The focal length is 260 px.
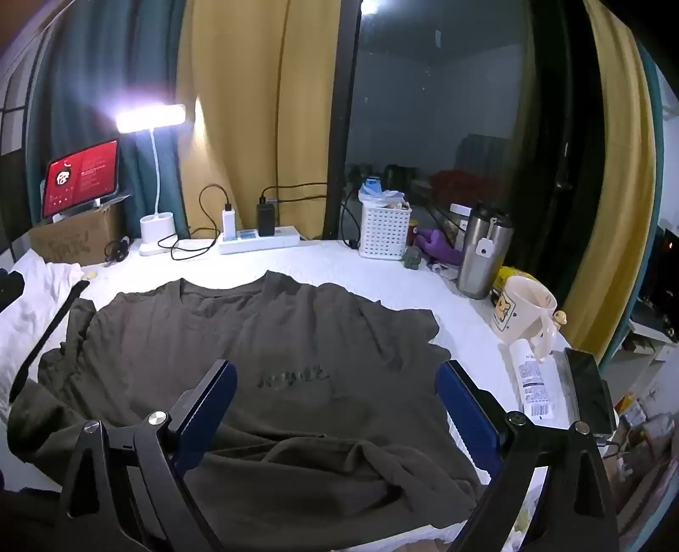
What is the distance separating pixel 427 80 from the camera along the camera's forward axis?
555 mm

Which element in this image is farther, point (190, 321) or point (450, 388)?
point (190, 321)

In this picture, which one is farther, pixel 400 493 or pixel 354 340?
pixel 354 340

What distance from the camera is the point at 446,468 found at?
0.602ft

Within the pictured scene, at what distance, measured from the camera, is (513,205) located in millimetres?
879

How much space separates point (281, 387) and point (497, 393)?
25.9 centimetres

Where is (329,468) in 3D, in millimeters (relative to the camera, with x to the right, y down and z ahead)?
(-6, 136, 166)

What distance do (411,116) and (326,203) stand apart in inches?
14.89

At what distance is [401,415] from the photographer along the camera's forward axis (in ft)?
0.776

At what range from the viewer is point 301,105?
1.363 ft

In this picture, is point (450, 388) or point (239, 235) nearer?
point (450, 388)

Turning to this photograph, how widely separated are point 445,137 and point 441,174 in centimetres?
12.9

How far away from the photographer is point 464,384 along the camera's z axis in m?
0.086

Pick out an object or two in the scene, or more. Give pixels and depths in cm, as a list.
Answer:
- lamp (151, 116): 33.9 cm
- mug (520, 312): 30.9 cm

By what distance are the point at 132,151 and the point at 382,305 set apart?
0.663 meters

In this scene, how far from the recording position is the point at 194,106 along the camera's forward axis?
376mm

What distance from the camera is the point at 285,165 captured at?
52.1cm

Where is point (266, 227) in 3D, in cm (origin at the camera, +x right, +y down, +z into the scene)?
(-15.7, -14.0, 55.3)
